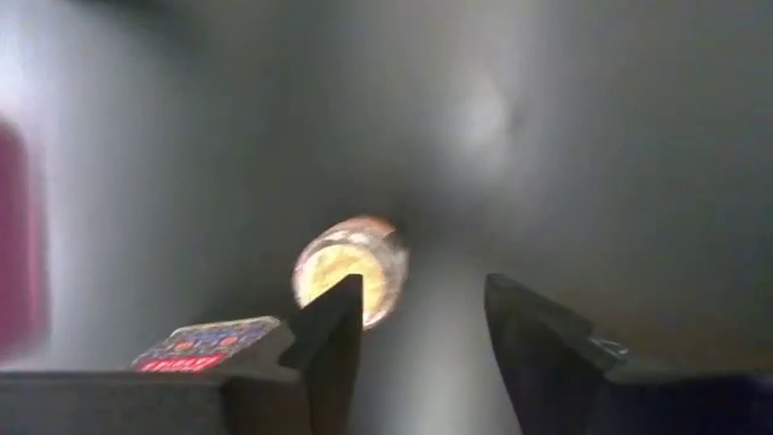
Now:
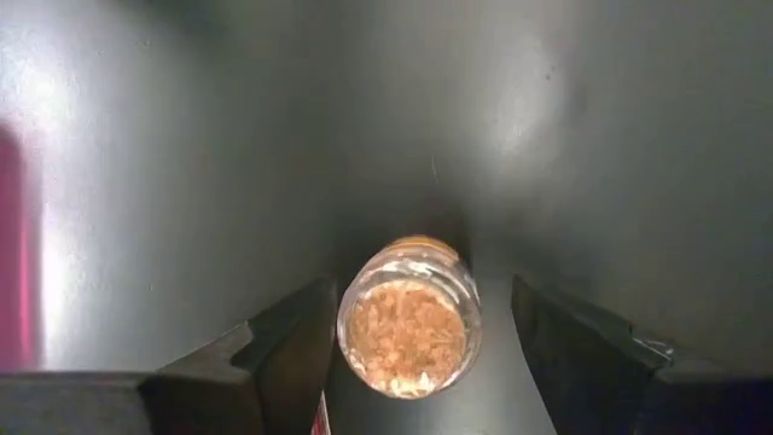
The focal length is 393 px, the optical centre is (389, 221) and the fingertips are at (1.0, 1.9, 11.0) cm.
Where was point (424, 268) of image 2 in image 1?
[362, 239]
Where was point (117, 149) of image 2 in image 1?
[109, 148]
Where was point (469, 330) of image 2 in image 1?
[390, 280]
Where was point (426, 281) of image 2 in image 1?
[360, 246]
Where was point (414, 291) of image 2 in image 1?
[351, 253]
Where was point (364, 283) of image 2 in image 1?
[314, 248]
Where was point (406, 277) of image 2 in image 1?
[345, 243]
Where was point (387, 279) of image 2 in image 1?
[330, 244]
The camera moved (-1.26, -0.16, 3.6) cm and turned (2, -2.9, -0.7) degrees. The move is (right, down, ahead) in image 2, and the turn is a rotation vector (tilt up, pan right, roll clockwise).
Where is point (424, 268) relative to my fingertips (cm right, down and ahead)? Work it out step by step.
Same point in image 1: (362, 239)
Lens distortion: small
Corrected for the turn = (362, 239) rotated by (-2, 2.9, 0.7) degrees = (382, 253)
Shift in x = 382 − 424 = -42 px
Pixels from centre = 382 − 389 = -7 px
Depth = (focal length × move right − pixels from centre × move ahead) ÷ shift = (393 × (-1.26) − (-7) × 3.6) ÷ (-42) = (-495.18 − (-25.2)) ÷ (-42) = -469.98 ÷ (-42) = 11.2 cm
Right of the camera = (x − centre x) × depth ÷ focal length = (424 − 389) × 11.2 ÷ 393 = 1.0 cm
Down from the camera = (y − centre y) × depth ÷ focal length = (268 − 221) × 11.2 ÷ 393 = 1.3 cm
Offset = (right, down, depth) − fingertips = (1.0, 1.3, 11.2) − (1.0, 1.9, 11.0) = (0.0, -0.6, 0.2) cm
Between the fingers? yes
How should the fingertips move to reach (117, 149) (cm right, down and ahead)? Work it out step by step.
Same point in image 1: (109, 148)
Lens distortion: small
Corrected for the turn = (109, 148) rotated by (-2, 2.9, 0.7) degrees = (140, 161)
Shift in x = 140 − 117 = 23 px
Pixels from centre = 140 − 389 = -249 px
Depth = (focal length × move right − pixels from centre × move ahead) ÷ shift = (393 × (-1.26) − (-249) × 3.6) ÷ 23 = (-495.18 − (-896.4)) ÷ 23 = 401.22 ÷ 23 = 17.4 cm
Right of the camera ≈ -12.2 cm
Down from the camera ≈ -3.2 cm
Offset = (right, down, depth) − fingertips = (-12.2, -3.2, 17.4) − (1.0, 1.9, 11.0) = (-13.2, -5.1, 6.4) cm
Between the fingers? no
